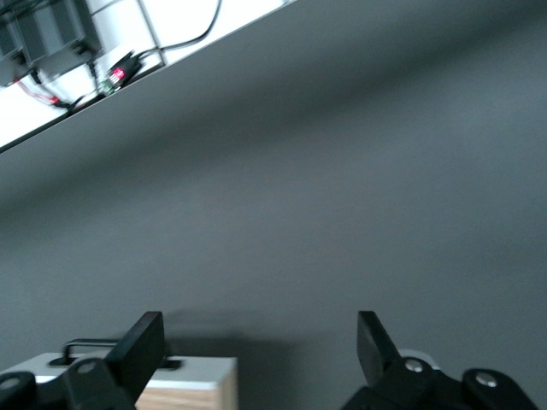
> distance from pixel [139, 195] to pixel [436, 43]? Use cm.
55 cm.
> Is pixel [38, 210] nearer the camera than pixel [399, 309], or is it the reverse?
Pixel [399, 309].
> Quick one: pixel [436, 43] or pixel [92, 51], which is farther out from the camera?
Pixel [92, 51].
